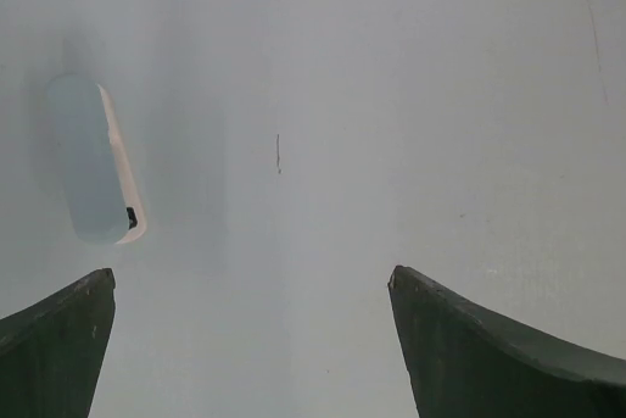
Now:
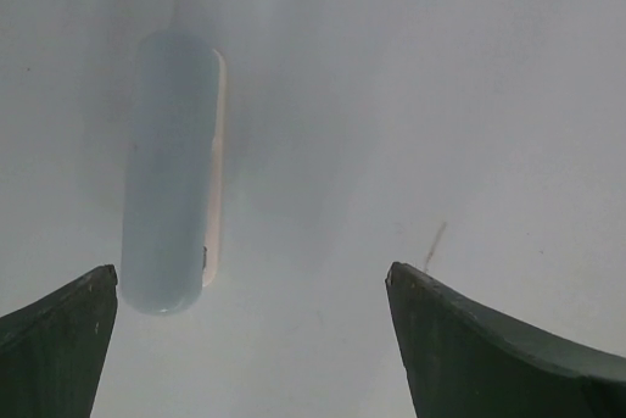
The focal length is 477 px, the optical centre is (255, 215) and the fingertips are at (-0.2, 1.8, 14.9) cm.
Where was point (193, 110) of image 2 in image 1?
[90, 115]
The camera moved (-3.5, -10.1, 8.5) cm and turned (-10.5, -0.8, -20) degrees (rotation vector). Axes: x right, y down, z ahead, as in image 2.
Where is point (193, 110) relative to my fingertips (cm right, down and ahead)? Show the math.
In image 1: (90, 115)
Lens distortion: small
Without the rotation = (90, 115) rotated by (10.5, 0.8, 20) degrees = (149, -33)
Shift in y = -33 - 110 = -143 px
Pixels from centre = -33 - 215 = -248 px
Depth = (focal length * move down - pixels from centre * move ahead) / shift = (477 * (-10.1) - (-248) * 8.5) / (-143) = (-4817.7 - (-2108)) / (-143) = -2709.7 / (-143) = 18.9 cm
Right of the camera = (x - centre x) * depth / focal length = (193 - 255) * 18.9 / 477 = -2.5 cm
Down from the camera = (y - centre y) * depth / focal length = (110 - 215) * 18.9 / 477 = -4.2 cm
From the fingertips = (right, down, depth) - fingertips = (-2.5, -4.2, 18.9) - (-0.2, 1.8, 14.9) = (-2.3, -6.0, 4.0) cm
If I closed now, would that point be between the fingertips? no
